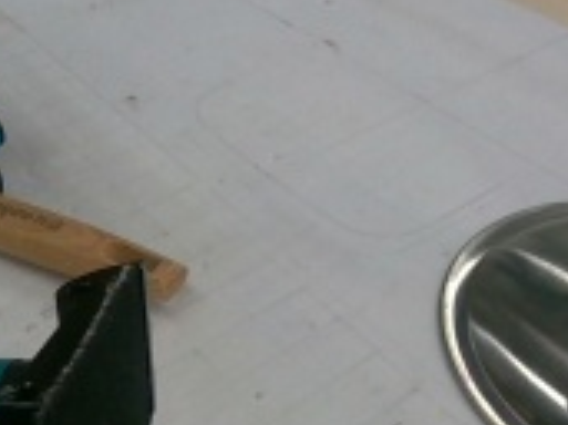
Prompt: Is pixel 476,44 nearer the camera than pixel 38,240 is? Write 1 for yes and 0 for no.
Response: 0

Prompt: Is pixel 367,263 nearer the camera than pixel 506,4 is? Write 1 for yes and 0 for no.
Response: 1

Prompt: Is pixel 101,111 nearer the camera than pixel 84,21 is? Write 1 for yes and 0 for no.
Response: 1

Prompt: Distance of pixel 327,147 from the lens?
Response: Roughly 33.6 cm.

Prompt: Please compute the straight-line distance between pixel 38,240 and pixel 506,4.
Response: Around 32.9 cm.

